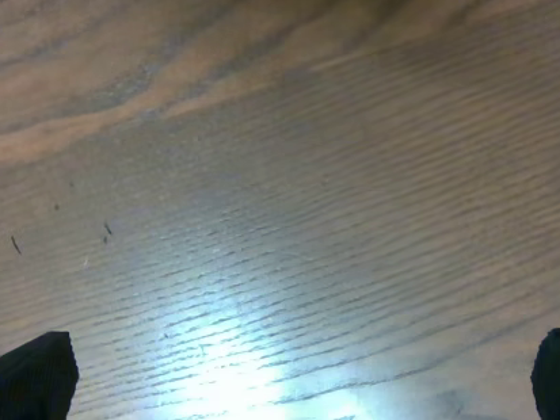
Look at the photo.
point x=170, y=198 depth:
0.223 m
point x=102, y=29 z distance from camera:
0.211 m
point x=216, y=96 distance from lens:
0.214 m
range point x=102, y=29 to point x=170, y=198:
0.088 m
point x=473, y=306 depth from viewpoint:
0.225 m
point x=216, y=96–point x=125, y=367 distance:
0.154 m
point x=473, y=306 to point x=395, y=11 straight line:
0.151 m
camera range to point x=125, y=367:
0.240 m
